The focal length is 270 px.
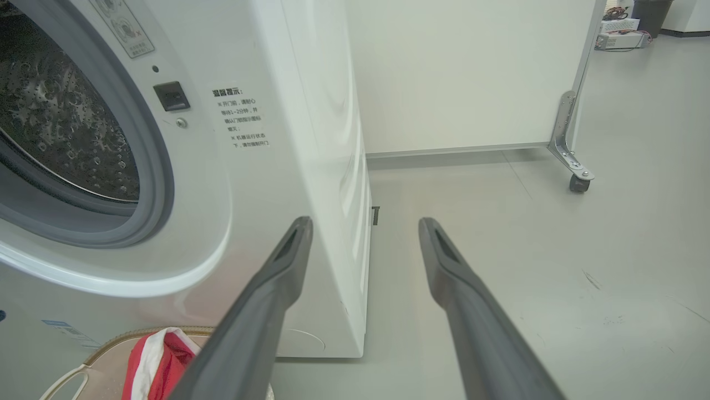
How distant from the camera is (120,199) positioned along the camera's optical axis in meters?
0.403

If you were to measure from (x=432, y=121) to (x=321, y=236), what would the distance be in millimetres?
715

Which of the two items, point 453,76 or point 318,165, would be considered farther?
point 453,76

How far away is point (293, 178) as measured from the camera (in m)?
0.241

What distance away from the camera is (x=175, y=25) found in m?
0.171

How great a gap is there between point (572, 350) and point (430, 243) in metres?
0.555

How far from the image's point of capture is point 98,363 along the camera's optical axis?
0.407 meters

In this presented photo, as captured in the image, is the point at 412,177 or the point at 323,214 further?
the point at 412,177

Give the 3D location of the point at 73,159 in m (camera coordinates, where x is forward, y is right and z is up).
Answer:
(0.496, -0.543, 0.120)

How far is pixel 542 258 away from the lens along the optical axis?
2.050ft

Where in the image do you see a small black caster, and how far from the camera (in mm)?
[578, 183], 754 mm

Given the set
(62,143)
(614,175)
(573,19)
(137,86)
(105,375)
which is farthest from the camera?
(614,175)

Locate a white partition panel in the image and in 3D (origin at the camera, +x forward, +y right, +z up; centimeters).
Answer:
(461,73), at (76.4, 30.2, 42.3)

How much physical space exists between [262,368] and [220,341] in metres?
0.012

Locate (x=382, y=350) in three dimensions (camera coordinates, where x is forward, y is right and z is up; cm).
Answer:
(51.3, 5.1, -24.6)

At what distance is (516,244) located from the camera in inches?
26.26

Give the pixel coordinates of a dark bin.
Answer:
(652, 10)

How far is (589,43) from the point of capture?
692mm

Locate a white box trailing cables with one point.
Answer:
[618, 25]

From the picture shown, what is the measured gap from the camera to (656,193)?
0.732 meters

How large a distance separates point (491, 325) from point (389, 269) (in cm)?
60.8

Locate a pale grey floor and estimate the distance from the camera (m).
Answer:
(554,250), 0.637 m
